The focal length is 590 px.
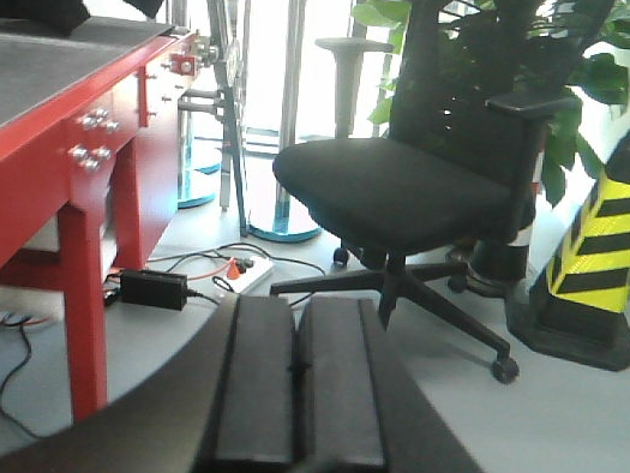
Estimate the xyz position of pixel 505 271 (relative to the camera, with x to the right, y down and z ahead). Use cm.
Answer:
(58.4, 10.7, 185.9)

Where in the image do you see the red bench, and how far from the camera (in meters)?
(36, 178), 0.526 meters

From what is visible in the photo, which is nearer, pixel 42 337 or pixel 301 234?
pixel 42 337

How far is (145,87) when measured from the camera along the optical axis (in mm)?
816

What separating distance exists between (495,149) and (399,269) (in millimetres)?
385

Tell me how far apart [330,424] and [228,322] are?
0.102ft

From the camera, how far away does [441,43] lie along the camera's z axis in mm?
1560

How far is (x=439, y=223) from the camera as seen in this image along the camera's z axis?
119.0 cm

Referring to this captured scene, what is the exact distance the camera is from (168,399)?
81 millimetres

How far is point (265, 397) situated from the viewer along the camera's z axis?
85 millimetres

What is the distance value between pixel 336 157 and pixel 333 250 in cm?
59.2

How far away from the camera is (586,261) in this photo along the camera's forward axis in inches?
60.98

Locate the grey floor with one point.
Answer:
(587,454)

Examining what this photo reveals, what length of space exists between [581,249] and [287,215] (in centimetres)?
92.0

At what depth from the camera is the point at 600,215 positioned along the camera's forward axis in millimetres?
1499

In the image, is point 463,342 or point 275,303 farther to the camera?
point 463,342

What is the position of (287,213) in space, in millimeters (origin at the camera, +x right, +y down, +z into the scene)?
(-95, -82, 2031)

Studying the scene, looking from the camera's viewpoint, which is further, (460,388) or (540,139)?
(460,388)

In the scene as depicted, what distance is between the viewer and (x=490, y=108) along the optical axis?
3.591ft
